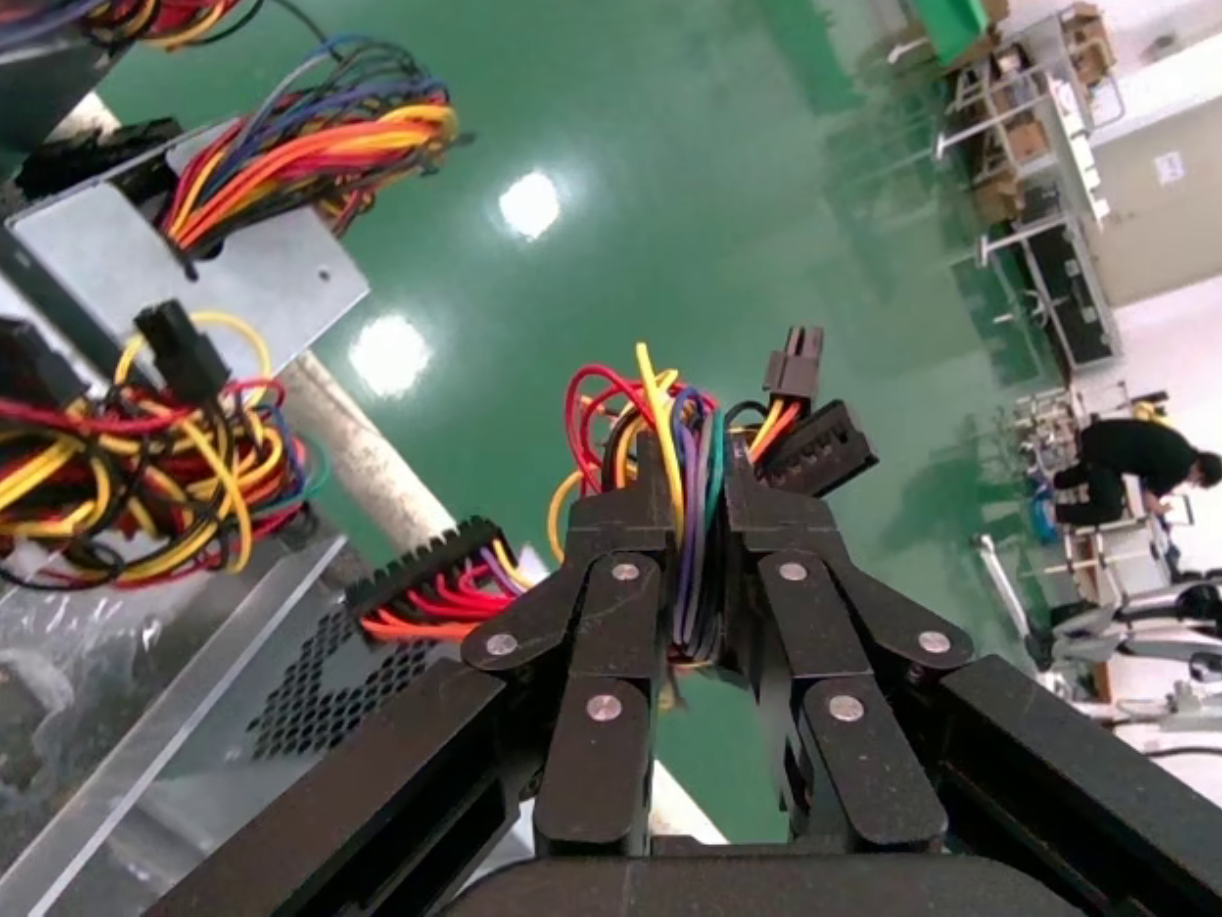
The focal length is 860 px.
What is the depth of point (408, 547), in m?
0.378
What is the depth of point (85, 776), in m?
0.311
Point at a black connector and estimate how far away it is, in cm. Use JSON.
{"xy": [187, 359], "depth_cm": 17.3}
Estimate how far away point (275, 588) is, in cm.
37.5
